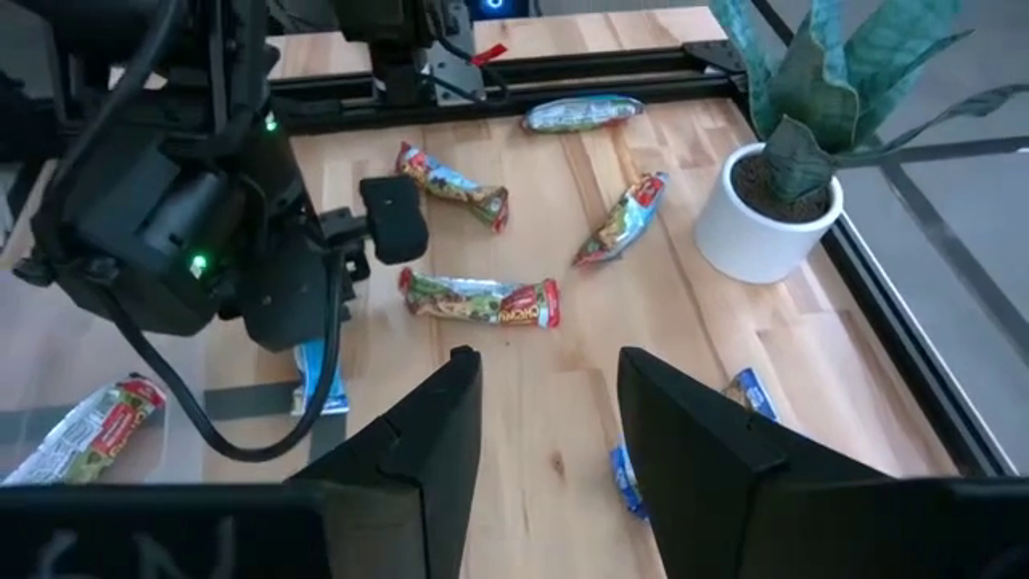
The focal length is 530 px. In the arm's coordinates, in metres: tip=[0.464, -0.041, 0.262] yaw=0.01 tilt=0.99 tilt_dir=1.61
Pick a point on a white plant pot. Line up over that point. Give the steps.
White plant pot: pixel (756, 248)
Spot straight below the gripper: (542, 569)
Offset right in the picture ≈ 0.176 m
Offset up in the picture ≈ 0.219 m
Picture right, in the arm's axes = (cos(yaw), sin(yaw)) = (cos(0.01), sin(0.01)) = (1.000, 0.010)
Picture up, in the arm's axes = (-sin(yaw), cos(yaw)) = (-0.010, 1.000)
Move = offset right × picture right + offset up × picture up = 0.176 × (1.000, 0.010) + 0.219 × (-0.010, 1.000) = (0.174, 0.221) m
Goal = tip + move = (0.464, -0.041) + (0.174, 0.221) = (0.638, 0.180) m
Length of the move = √(0.174² + 0.221²) = 0.281 m
Lined up to begin with (within 0.02 m)? 0.281 ≥ 0.02, so no
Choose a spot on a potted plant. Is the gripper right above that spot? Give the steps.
Potted plant: pixel (827, 94)
Spot straight below the gripper: (542, 569)
Offset right in the picture ≈ 0.164 m
Offset up in the picture ≈ 0.211 m
Picture right, in the arm's axes = (cos(yaw), sin(yaw)) = (cos(0.01), sin(0.01)) = (1.000, 0.010)
Picture up, in the arm's axes = (-sin(yaw), cos(yaw)) = (-0.010, 1.000)
Move = offset right × picture right + offset up × picture up = 0.164 × (1.000, 0.010) + 0.211 × (-0.010, 1.000) = (0.162, 0.213) m
Goal = tip + move = (0.464, -0.041) + (0.162, 0.213) = (0.626, 0.172) m
Length of the move = √(0.162² + 0.213²) = 0.268 m
Lined up (within 0.02 m)? 0.268 ≥ 0.02, so no
